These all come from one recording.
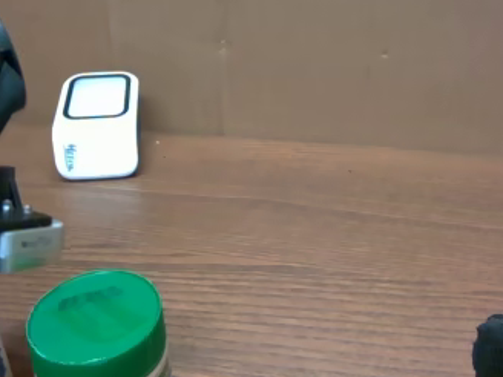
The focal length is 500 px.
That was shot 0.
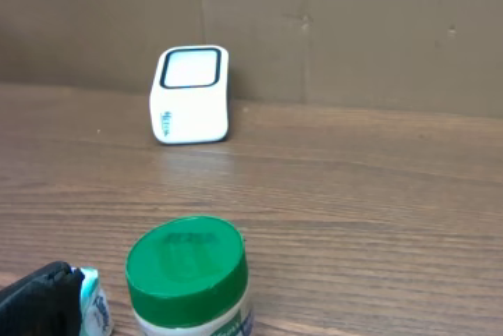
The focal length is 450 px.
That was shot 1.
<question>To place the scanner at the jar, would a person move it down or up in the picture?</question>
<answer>down</answer>
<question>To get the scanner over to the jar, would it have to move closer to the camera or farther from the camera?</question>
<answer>closer</answer>
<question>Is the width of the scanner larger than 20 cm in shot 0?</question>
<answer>No</answer>
